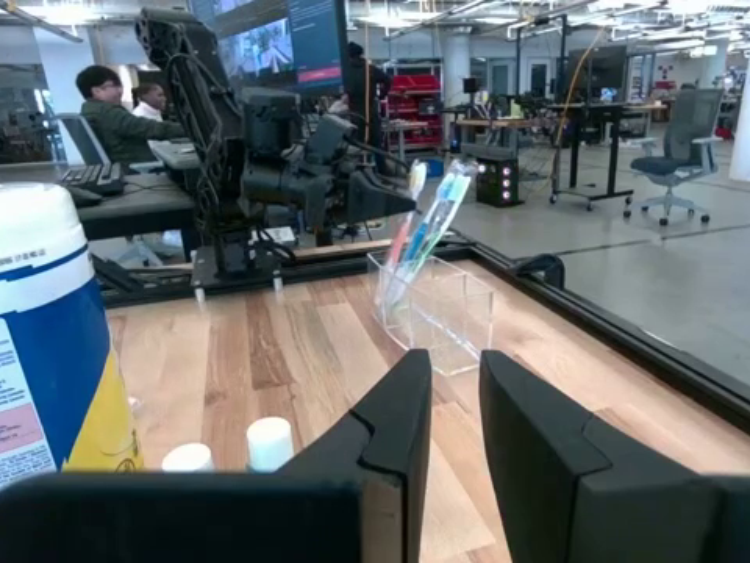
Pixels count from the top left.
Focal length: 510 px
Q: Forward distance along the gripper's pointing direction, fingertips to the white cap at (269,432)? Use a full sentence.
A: The axial distance from the jaws to the white cap at (269,432) is 12.2 cm.
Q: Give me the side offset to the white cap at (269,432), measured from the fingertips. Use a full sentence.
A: The side-to-side move that centers the gripper on the white cap at (269,432) is 8.2 cm to the left.
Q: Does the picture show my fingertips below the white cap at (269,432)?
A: No.
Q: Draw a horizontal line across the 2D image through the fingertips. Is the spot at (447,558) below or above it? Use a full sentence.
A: In the 2D image, the spot at (447,558) is below the fingertips.
